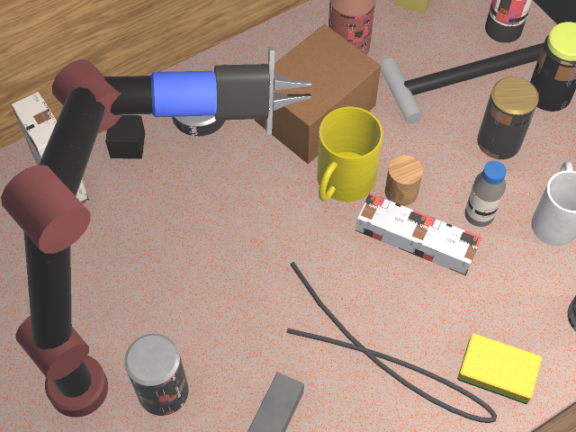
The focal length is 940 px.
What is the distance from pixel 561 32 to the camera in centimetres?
134.2

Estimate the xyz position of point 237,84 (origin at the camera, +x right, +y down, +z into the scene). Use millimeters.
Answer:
(-58, -150, 1068)

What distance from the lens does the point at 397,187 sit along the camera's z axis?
132.0 cm

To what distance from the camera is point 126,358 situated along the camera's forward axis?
1114 mm

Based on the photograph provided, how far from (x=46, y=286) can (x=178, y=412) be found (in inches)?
12.97

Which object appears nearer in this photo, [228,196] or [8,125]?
[228,196]

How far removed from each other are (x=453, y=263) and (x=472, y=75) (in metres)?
0.334

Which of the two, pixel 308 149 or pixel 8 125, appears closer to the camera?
pixel 308 149

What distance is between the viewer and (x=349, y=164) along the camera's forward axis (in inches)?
50.16

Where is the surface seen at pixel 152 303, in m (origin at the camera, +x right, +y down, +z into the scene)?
(-0.186, 0.120, 1.281)

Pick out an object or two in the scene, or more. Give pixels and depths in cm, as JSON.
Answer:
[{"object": "mug", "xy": [553, 217], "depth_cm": 127.0}]

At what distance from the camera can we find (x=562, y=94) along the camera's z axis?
1.397 metres

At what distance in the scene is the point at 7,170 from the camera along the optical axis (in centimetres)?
138.8

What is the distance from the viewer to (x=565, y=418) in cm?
209.9

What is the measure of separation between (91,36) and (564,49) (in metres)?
0.756

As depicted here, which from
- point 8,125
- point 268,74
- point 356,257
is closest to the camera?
point 268,74

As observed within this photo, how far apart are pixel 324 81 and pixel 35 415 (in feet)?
1.983

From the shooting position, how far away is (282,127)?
1.375m
